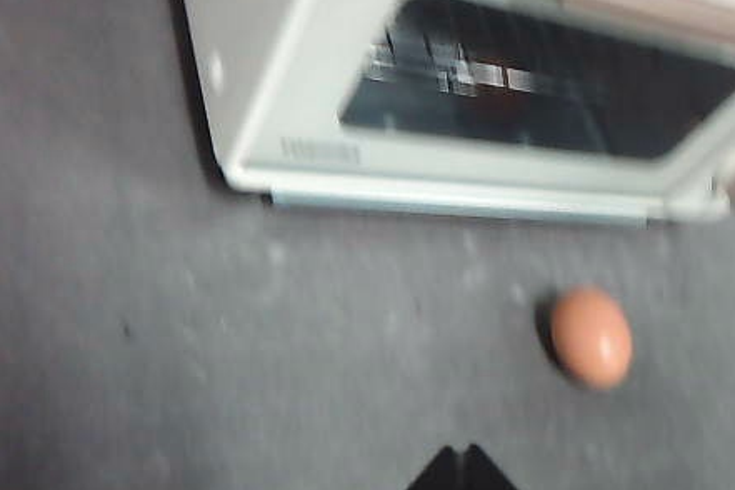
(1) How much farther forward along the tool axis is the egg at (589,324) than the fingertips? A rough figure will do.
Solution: 0.29 metres
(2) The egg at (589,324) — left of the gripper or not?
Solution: no
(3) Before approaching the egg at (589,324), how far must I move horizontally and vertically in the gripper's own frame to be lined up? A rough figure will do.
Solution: right by 0.07 metres, then down by 0.10 metres
